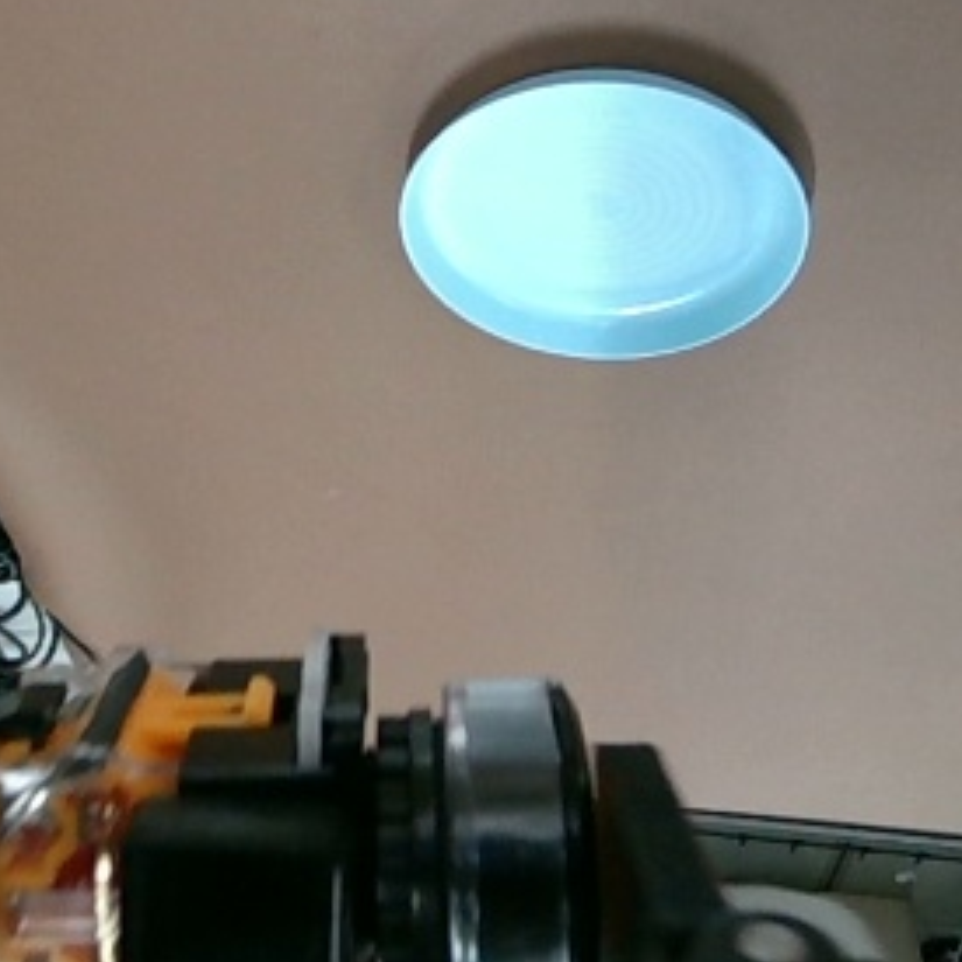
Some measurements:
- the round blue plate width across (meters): 0.19
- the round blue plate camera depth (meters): 0.65
